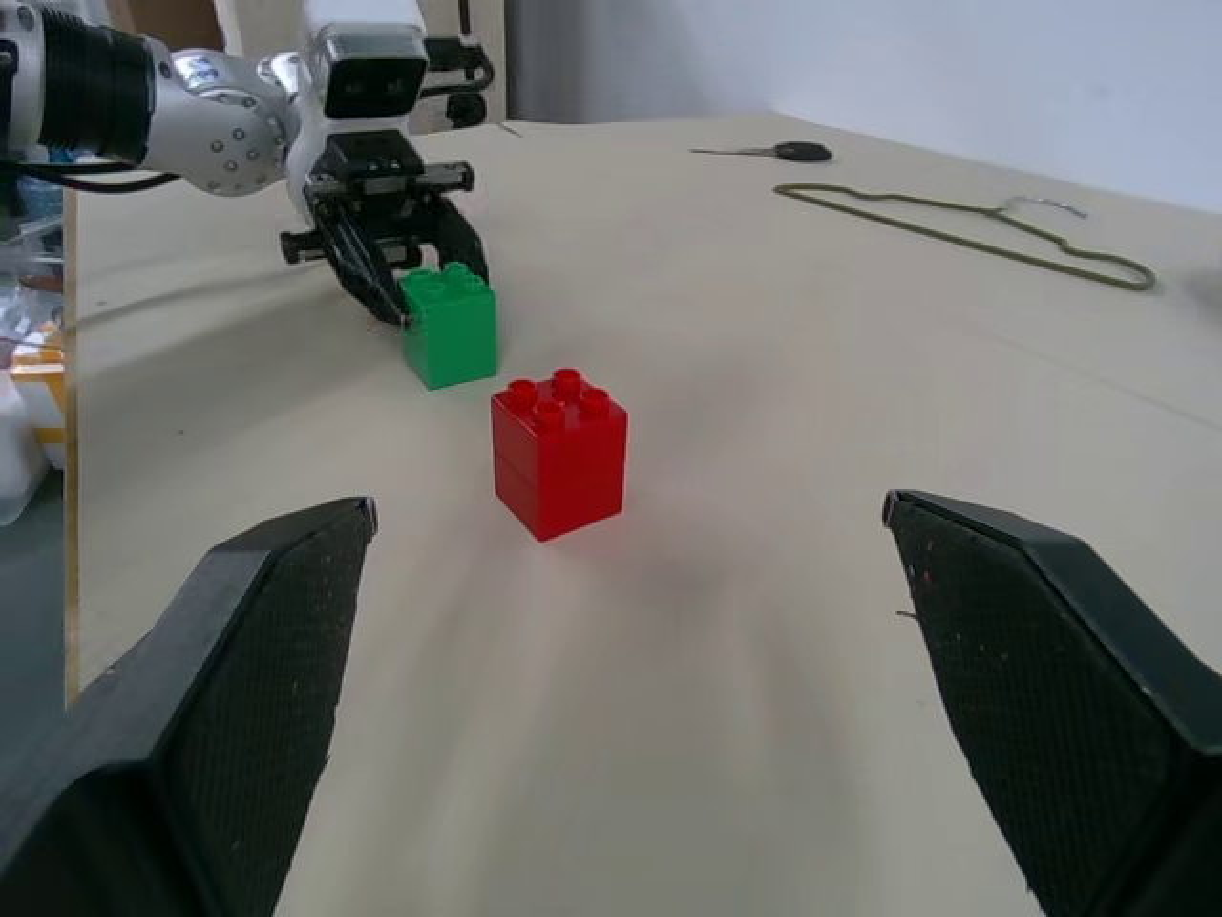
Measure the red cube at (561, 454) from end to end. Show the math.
Physical size ~ 4.9 cm
Opposite edges: (557, 371), (565, 532)
Size in the image = sqrt((565 - 557)**2 + (532 - 371)**2) = 161 px
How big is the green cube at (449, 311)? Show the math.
Physical size ~ 4.9 cm
Opposite edges: (448, 266), (451, 384)
Size in the image = sqrt((451 - 448)**2 + (384 - 266)**2) = 118 px
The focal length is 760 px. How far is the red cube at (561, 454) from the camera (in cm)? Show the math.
Distance from the camera = focal length * physical size / size in the image = 760 * 4.9 / 161 = 23.1 cm
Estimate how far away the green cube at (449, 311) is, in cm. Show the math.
Distance from the camera = focal length * physical size / size in the image = 760 * 4.9 / 118 = 31.6 cm
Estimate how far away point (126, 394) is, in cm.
30.0
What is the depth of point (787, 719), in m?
0.176
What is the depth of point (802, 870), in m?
0.145
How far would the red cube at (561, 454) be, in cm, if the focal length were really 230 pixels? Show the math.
Distance from the camera = focal length * physical size / size in the image = 230 * 4.9 / 161 = 7.0 cm
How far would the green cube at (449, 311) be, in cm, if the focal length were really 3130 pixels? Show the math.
Distance from the camera = focal length * physical size / size in the image = 3130 * 4.9 / 118 = 130.0 cm
